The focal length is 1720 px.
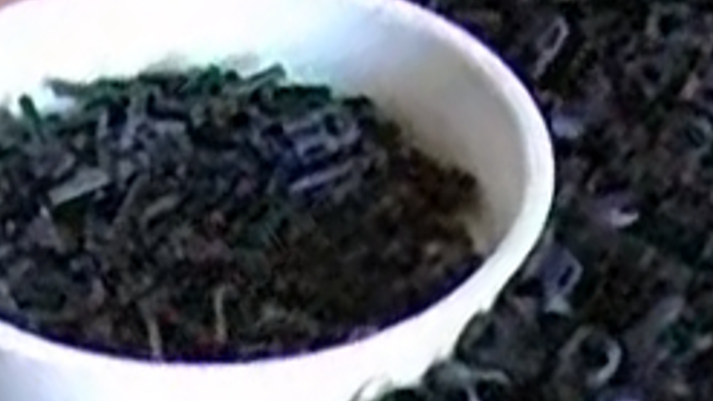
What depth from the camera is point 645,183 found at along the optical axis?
449 mm

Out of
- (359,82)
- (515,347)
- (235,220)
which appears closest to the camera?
(515,347)

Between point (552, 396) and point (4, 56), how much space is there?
181 mm

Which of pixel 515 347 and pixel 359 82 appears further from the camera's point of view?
pixel 359 82

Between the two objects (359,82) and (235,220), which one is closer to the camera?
(235,220)

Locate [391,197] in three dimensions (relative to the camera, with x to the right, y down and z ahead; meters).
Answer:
(0.009, -0.001, 0.451)

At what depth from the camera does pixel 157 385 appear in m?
0.365

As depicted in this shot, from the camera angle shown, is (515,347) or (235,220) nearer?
(515,347)

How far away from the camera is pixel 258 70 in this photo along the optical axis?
19.12 inches

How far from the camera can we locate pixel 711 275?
41.1 centimetres

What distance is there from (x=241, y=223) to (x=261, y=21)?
75mm

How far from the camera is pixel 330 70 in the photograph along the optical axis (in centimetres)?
49.0

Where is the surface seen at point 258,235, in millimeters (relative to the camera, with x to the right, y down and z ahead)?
(-25, 9, 436)

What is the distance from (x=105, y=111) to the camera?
0.475 m

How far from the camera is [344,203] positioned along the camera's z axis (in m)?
0.447

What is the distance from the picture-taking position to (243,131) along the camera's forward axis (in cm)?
46.3

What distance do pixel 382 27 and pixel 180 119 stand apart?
65 millimetres

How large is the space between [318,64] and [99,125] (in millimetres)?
67

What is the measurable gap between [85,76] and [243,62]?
45 millimetres

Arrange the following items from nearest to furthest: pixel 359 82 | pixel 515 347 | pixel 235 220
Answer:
pixel 515 347 < pixel 235 220 < pixel 359 82

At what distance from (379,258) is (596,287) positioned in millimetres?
58

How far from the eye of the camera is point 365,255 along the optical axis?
1.434 ft

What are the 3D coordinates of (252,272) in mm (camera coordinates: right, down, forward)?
(-26, 18, 427)
